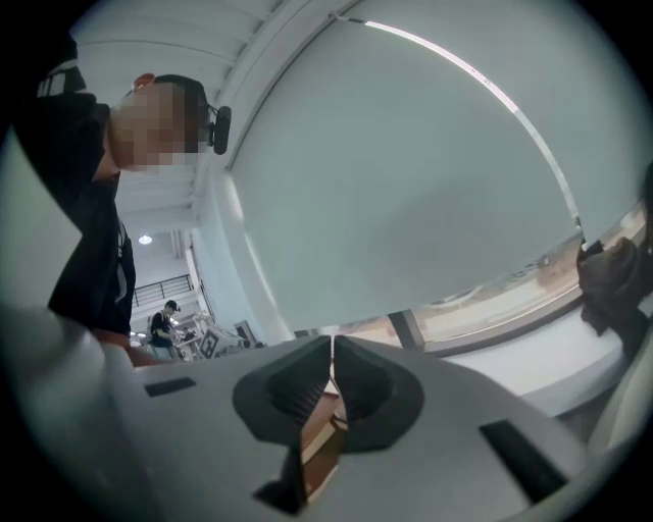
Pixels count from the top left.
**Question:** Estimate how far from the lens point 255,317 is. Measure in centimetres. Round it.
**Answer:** 107 centimetres.

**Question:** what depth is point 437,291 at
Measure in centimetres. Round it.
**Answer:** 51 centimetres.

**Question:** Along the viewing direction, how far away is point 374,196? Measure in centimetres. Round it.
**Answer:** 59 centimetres.

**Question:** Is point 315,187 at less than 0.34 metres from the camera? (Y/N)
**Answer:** N.

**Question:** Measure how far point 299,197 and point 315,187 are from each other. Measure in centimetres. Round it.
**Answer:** 13 centimetres.

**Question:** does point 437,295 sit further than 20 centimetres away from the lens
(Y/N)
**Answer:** Y.

